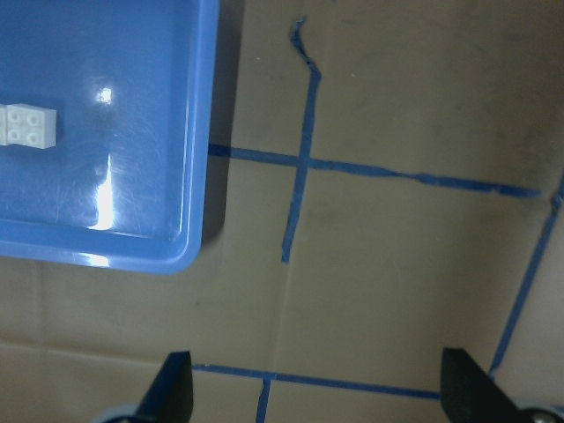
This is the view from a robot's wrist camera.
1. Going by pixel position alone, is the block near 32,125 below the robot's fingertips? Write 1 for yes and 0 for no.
0
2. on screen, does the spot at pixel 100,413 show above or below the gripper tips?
below
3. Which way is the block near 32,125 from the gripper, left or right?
left
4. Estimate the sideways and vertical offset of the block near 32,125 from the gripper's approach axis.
left by 0.226 m, up by 0.109 m
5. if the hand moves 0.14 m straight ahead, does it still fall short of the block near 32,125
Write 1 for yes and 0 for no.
1
